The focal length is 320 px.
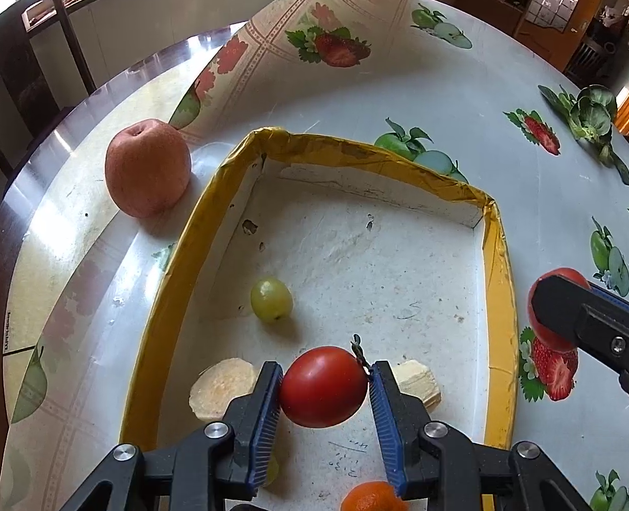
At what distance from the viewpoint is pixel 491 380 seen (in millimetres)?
159

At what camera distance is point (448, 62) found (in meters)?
0.304

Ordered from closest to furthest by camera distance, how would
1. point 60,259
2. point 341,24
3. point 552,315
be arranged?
point 552,315
point 60,259
point 341,24

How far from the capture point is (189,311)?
0.548 ft

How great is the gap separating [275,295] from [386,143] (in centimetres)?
17.2

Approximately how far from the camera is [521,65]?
0.331 metres

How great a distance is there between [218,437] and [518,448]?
0.081 metres

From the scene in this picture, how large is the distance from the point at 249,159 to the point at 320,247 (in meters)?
0.078

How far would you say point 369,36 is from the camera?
305mm

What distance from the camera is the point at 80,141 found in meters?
0.321

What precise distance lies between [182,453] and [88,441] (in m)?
0.150

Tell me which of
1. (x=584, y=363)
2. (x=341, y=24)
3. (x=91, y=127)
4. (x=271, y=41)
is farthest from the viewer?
(x=91, y=127)

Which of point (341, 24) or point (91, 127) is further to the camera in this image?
point (91, 127)

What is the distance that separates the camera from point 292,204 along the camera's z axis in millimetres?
228

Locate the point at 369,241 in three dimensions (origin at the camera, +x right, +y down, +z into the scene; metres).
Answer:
(0.039, -0.010, 0.220)

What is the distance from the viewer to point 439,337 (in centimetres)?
18.9

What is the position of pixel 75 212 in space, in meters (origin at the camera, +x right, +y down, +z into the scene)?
(-0.252, -0.054, 0.262)

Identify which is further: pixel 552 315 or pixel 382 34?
pixel 382 34

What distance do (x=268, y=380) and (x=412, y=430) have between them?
51mm

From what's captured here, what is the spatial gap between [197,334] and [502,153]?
314mm

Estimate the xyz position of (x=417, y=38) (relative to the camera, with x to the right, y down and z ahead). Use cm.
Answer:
(12.4, -27.8, 31.3)

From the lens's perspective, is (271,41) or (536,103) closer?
(271,41)

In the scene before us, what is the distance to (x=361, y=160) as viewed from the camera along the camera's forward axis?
0.715ft
